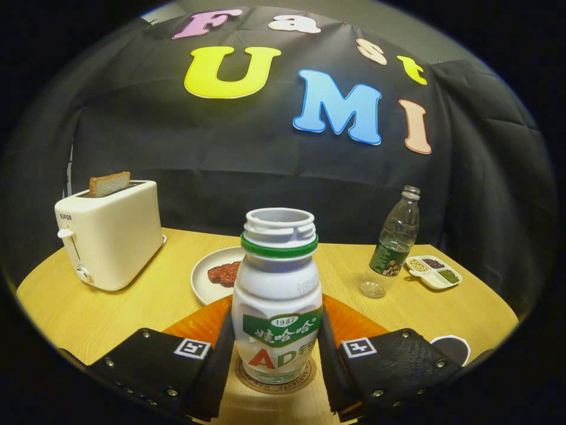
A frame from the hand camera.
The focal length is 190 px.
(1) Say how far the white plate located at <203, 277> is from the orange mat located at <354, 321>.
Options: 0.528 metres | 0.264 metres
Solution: 0.264 metres
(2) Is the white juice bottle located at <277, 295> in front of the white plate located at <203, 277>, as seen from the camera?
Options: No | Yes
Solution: Yes
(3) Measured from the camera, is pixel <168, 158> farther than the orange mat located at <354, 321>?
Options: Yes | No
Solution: Yes
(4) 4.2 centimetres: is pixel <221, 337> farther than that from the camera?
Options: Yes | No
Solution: Yes
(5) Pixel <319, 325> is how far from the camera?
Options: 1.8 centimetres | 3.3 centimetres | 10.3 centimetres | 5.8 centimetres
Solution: 10.3 centimetres
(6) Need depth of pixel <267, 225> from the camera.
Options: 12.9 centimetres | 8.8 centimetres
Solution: 8.8 centimetres
